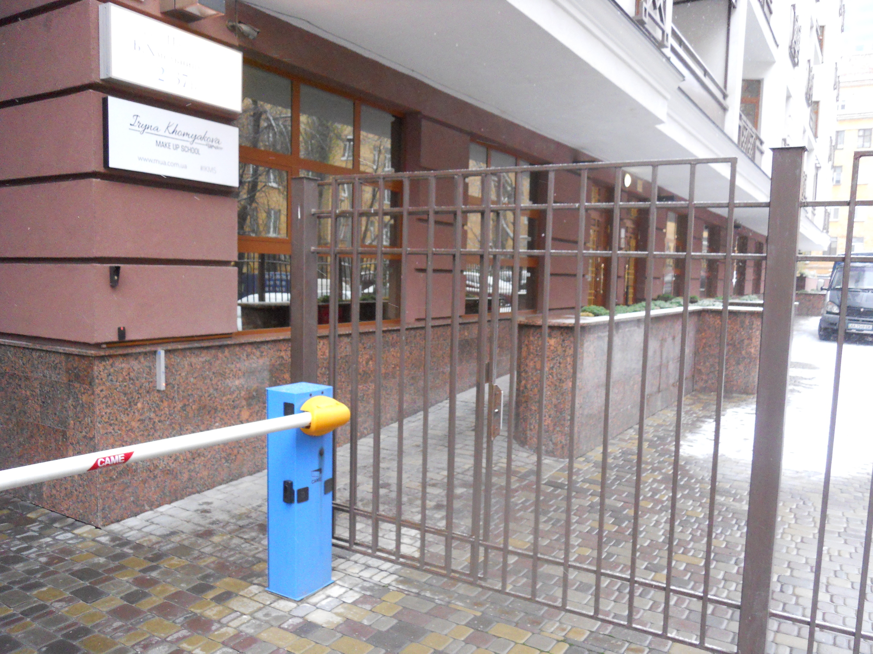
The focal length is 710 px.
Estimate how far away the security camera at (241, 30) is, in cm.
495.5
